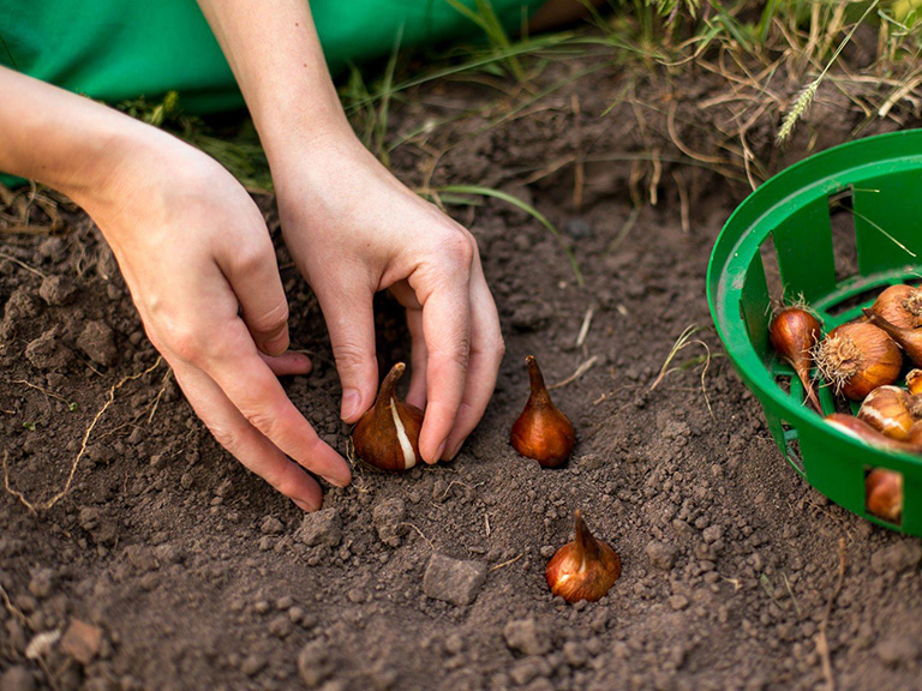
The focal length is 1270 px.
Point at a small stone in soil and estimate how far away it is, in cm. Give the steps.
Location: (453, 580)
Edge pixels: (425, 577), (484, 582)
Size in pixels = sqrt((484 - 425)^2 + (582 - 577)^2) = 59 px
Actual size ≈ 2.6 cm
Depth = focal length * actual size / size in pixels = 1270 * 2.6 / 59 = 56.0 cm
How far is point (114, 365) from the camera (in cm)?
63.5
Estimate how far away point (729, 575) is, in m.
0.556
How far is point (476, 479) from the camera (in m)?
0.603
